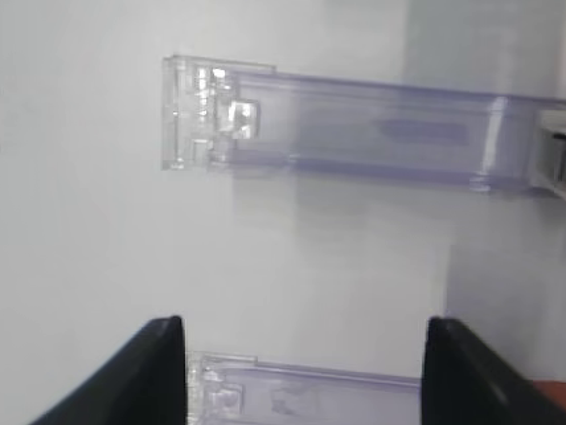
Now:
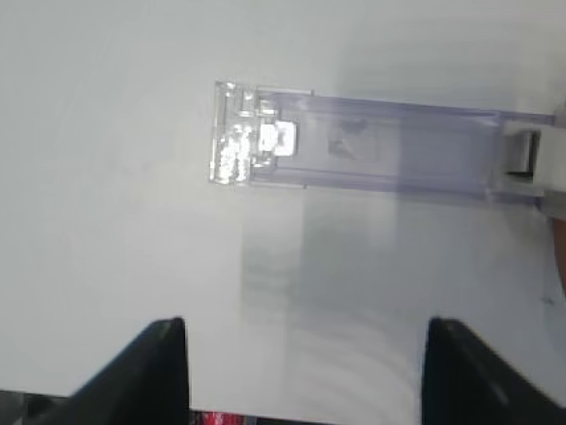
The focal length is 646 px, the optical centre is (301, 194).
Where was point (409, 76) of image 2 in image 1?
[347, 350]
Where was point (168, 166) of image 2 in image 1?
hidden
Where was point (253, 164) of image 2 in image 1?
[199, 422]
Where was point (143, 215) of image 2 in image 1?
out of view
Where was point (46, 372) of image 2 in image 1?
out of view
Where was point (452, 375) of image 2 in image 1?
on the gripper
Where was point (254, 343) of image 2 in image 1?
out of view
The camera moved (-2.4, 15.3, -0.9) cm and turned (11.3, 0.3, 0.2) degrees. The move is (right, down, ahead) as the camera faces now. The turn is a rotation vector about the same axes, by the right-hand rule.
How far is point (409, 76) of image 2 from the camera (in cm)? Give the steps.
Same point in image 1: (347, 350)
Lens distortion: small
Without the rotation = (347, 350) rotated by (-11.3, -0.3, -0.2) degrees = (348, 493)
Parallax in y = 493 - 76 = 417 px
Pixels from centre = 493 - 194 = 299 px
Depth = (focal length · move down - pixels from centre · move ahead) / parallax = (646 · 15.3 - 299 · (-0.9)) / 417 = (9883.8 - (-269.1)) / 417 = 10152.9 / 417 = 24.3 cm
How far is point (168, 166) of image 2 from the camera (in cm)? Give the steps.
Same point in image 1: hidden, so can't triangulate
Depth by eye ≈ 25.1 cm
